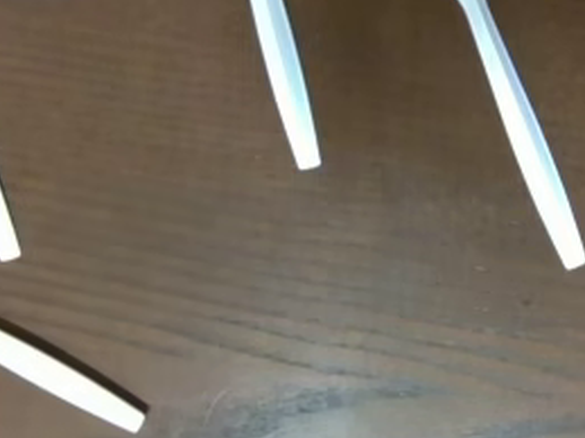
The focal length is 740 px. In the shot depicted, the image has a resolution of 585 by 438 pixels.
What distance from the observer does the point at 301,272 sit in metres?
0.27

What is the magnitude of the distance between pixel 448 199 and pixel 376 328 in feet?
0.17

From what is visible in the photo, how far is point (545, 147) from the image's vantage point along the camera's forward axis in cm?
25.3

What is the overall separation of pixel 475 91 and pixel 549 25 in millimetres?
34

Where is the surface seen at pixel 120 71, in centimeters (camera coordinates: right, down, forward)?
(-5.9, -5.1, 27.6)

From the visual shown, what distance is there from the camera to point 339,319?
0.27m

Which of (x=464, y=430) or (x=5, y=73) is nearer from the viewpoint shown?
(x=464, y=430)

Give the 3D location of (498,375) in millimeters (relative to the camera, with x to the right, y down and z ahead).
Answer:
(75, 57, 257)

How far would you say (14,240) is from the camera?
28.4 cm

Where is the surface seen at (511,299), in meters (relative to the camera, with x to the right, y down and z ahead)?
(0.079, 0.029, 0.256)

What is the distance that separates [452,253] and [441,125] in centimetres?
4.6

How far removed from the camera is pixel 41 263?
283 millimetres

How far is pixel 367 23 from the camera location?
261mm

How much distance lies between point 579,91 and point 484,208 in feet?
0.17

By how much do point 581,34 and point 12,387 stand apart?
0.797 ft

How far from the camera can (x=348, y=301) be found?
265mm

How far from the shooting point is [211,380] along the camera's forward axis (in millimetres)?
274

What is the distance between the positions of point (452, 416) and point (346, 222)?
81 millimetres

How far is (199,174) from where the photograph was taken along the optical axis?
0.27 meters
